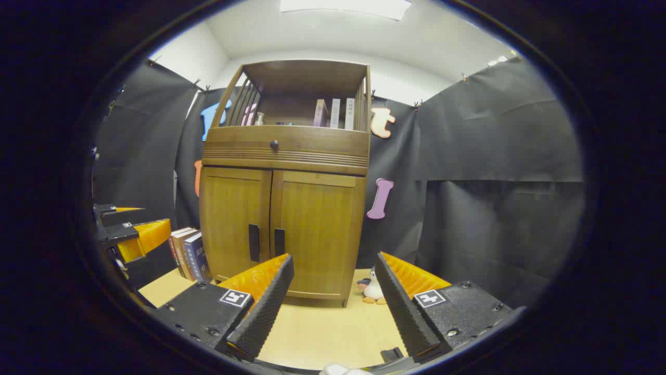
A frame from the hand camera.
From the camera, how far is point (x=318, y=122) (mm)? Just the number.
687
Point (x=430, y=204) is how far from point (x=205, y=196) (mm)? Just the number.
1251
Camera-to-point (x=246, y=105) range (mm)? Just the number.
655
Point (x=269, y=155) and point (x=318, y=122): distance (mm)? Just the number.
352
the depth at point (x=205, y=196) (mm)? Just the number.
440
